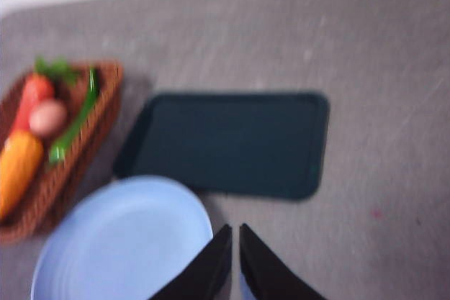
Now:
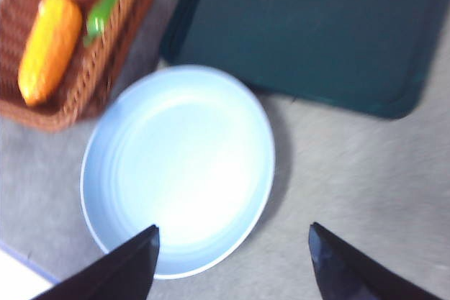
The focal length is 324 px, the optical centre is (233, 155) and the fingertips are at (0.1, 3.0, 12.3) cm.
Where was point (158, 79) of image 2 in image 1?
[111, 192]
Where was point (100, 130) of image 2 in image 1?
[54, 241]
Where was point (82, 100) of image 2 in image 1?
[41, 213]
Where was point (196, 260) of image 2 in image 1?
out of view
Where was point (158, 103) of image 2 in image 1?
[110, 213]
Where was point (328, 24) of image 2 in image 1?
[246, 136]
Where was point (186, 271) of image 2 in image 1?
out of view
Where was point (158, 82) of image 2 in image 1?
[111, 194]
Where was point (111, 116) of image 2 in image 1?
[65, 227]
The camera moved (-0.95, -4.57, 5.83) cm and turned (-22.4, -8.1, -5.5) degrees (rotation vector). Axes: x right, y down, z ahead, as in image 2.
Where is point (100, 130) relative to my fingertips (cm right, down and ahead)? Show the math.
In image 1: (54, 241)
Lens distortion: small
With the camera's turn undone = (54, 241) rotated by (22.4, 8.1, 5.5) degrees = (111, 97)
Disparity in y = 97 − 130 = -33 px
Pixels from centre = 97 − 155 = -58 px
Depth = (focal length × move down − pixels from centre × move ahead) / disparity = (324 × (-4.57) − (-58) × 5.83) / (-33) = (-1480.68 − (-338.14)) / (-33) = -1142.54 / (-33) = 34.6 cm
Right of the camera = (x − centre x) × depth / focal length = (100 − 233) × 34.6 / 324 = -14.2 cm
Down from the camera = (y − centre y) × depth / focal length = (130 − 155) × 34.6 / 324 = -2.7 cm
From the fingertips = (right, down, depth) − fingertips = (-14.2, -2.7, 34.6) − (0.1, 3.0, 12.3) = (-14.3, -5.7, 22.3) cm
Between the fingers? no
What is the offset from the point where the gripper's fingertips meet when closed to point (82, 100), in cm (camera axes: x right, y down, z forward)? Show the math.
In image 1: (41, 213)
Lens distortion: small
With the camera's turn undone = (41, 213) rotated by (22.4, 8.1, 5.5) degrees = (98, 69)
Disparity in y = 69 − 100 = -31 px
Pixels from centre = 69 − 155 = -86 px
Depth = (focal length × move down − pixels from centre × move ahead) / disparity = (324 × (-4.57) − (-86) × 5.83) / (-31) = (-1480.68 − (-501.38)) / (-31) = -979.3 / (-31) = 31.6 cm
Right of the camera = (x − centre x) × depth / focal length = (82 − 233) × 31.6 / 324 = -14.7 cm
Down from the camera = (y − centre y) × depth / focal length = (100 − 155) × 31.6 / 324 = -5.4 cm
From the fingertips = (right, down, depth) − fingertips = (-14.7, -5.4, 31.6) − (0.1, 3.0, 12.3) = (-14.8, -8.4, 19.3) cm
Between the fingers? no
